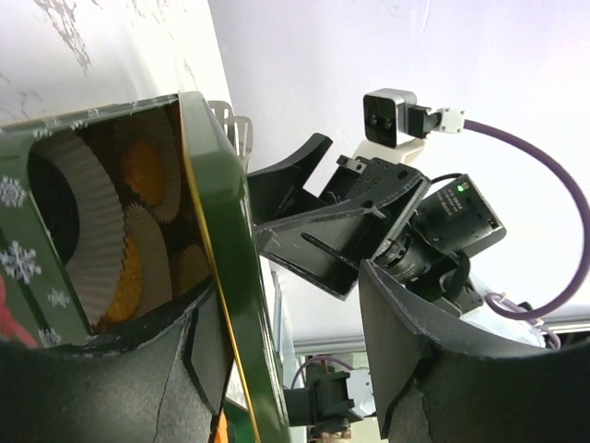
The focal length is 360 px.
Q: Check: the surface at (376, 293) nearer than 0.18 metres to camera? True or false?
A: true
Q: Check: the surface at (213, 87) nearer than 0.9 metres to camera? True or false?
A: true
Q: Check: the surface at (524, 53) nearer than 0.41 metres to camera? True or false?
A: false
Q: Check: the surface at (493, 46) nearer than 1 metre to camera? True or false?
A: true
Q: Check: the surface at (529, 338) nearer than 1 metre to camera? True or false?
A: true
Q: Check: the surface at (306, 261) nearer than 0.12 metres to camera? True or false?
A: false
